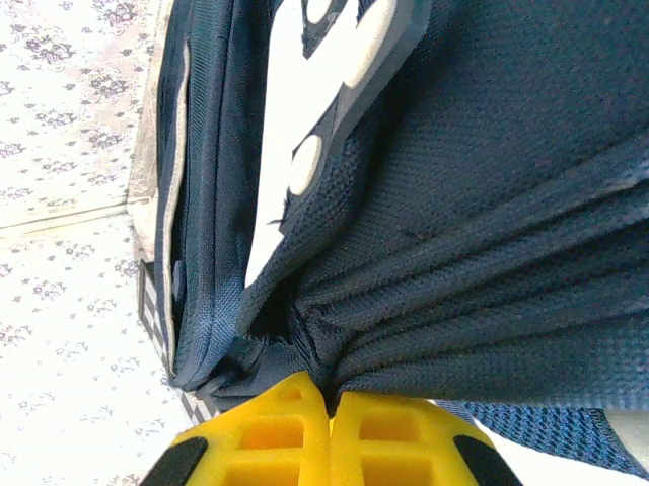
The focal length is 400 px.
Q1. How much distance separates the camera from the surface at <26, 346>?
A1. approx. 632 mm

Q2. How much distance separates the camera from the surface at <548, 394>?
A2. approx. 61 mm

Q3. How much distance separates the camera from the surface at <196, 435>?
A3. approx. 64 mm

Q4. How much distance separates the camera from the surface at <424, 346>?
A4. approx. 70 mm

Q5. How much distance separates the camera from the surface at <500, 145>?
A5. approx. 61 mm

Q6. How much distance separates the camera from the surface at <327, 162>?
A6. approx. 75 mm

